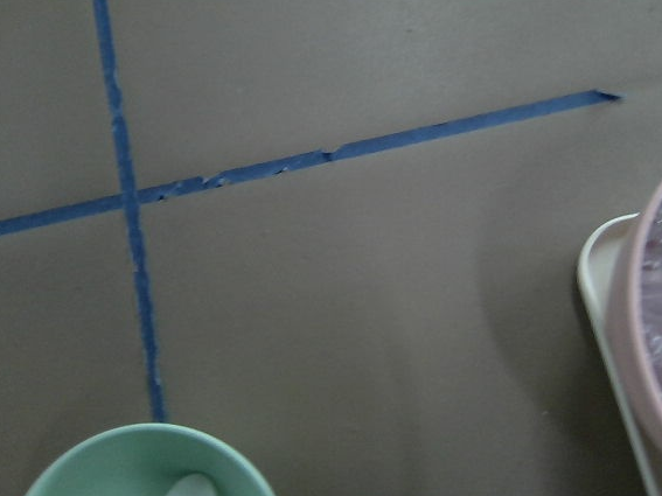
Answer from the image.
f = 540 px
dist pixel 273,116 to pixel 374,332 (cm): 15
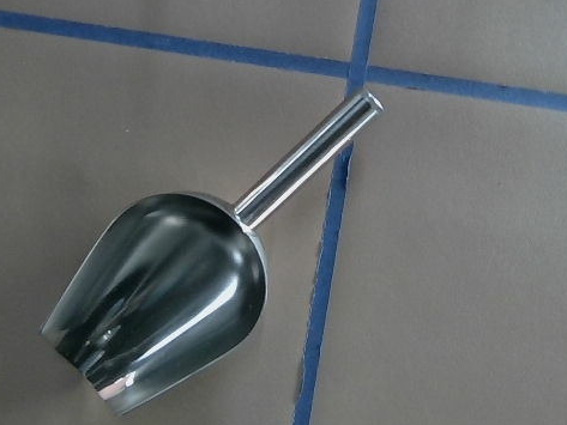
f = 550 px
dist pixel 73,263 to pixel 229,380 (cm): 12
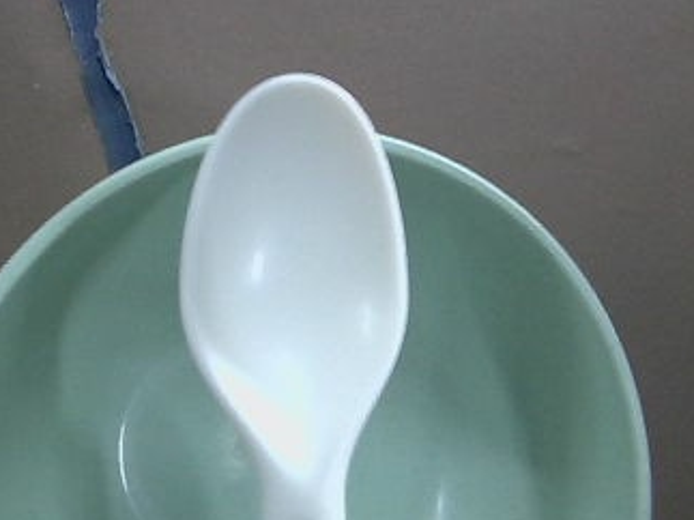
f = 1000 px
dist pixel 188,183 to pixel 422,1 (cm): 9
